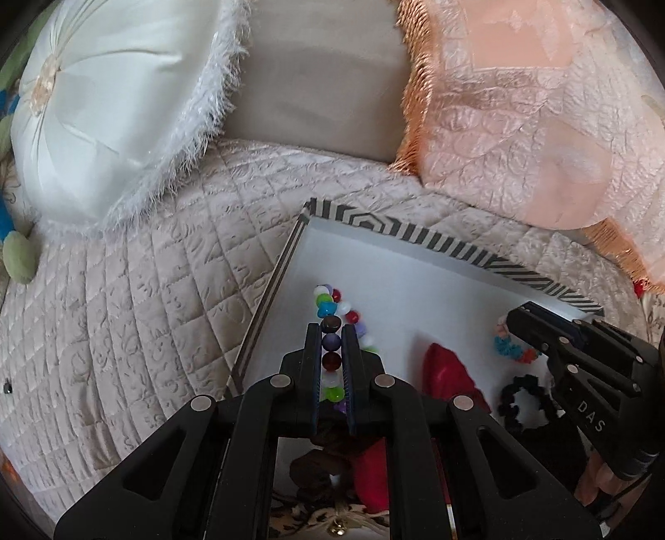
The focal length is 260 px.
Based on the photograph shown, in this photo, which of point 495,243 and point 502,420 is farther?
point 495,243

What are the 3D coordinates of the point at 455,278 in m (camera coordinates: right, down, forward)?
(0.103, 0.005, 0.192)

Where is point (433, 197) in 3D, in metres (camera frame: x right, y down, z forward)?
(0.112, -0.080, 0.251)

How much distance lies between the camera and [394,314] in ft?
0.573

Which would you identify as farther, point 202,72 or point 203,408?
point 202,72

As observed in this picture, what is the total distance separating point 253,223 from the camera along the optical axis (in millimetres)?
211

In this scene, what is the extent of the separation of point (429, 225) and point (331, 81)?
18.7cm

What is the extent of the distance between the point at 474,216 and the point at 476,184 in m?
0.036

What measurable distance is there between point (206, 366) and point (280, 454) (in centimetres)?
7.6

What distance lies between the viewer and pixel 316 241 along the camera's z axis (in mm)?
195

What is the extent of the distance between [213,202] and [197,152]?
0.188 feet

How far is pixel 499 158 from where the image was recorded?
0.695 feet

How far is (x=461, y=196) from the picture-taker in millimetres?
248

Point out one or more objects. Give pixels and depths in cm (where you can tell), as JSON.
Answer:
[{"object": "quilted bedspread", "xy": [137, 291], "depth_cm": 16.9}, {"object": "white round pillow", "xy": [104, 112]}]

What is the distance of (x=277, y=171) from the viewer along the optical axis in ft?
0.843

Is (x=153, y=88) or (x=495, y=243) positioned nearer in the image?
(x=153, y=88)

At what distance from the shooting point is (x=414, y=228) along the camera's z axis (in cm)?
17.3

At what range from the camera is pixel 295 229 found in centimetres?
16.2
